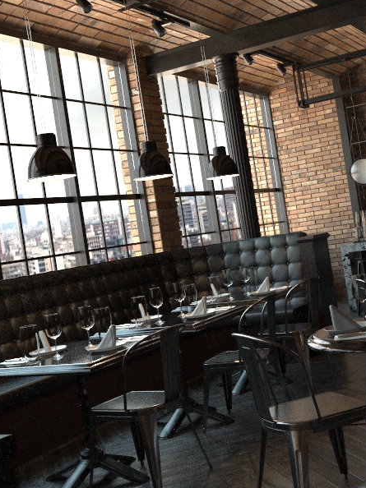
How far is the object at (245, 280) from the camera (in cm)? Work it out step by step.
Edges: (242, 267), (247, 294)
True span ≈ 23.8 cm
Span in the image = √((247 - 242)² + (294 - 267)²) = 27 px
Focal length ≈ 730 px
Depth = focal length × true span / span in the image = 730 × 23.8 / 27 = 643.5 cm
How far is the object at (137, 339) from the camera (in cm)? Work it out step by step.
Edges: (117, 341), (158, 336)
True span ≈ 25.3 cm
Span in the image = √((158 - 117)² + (341 - 336)²) = 41 px
Depth = focal length × true span / span in the image = 730 × 25.3 / 41 = 450.5 cm
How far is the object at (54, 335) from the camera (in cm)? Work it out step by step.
Edges: (53, 312), (57, 356)
True span ≈ 25.3 cm
Span in the image = √((57 - 53)² + (356 - 312)²) = 44 px
Depth = focal length × true span / span in the image = 730 × 25.3 / 44 = 419.8 cm
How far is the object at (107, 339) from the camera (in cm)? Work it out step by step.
Edges: (86, 350), (114, 324)
True span ≈ 21.6 cm
Span in the image = √((114 - 86)² + (350 - 324)²) = 38 px
Depth = focal length × true span / span in the image = 730 × 21.6 / 38 = 414.9 cm
